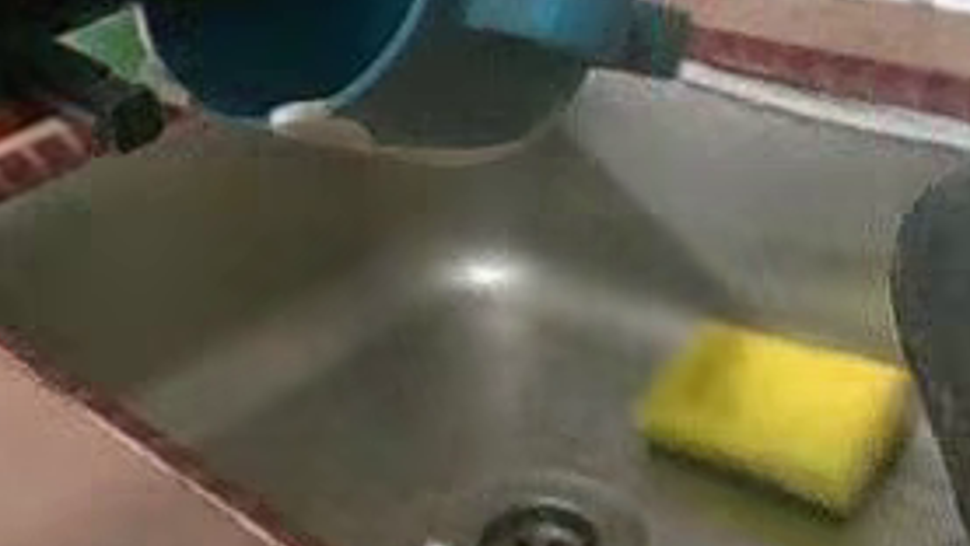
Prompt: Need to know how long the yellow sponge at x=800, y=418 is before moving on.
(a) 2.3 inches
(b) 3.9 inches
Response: b

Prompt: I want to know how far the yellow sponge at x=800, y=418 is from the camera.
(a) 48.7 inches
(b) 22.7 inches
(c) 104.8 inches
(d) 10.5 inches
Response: b

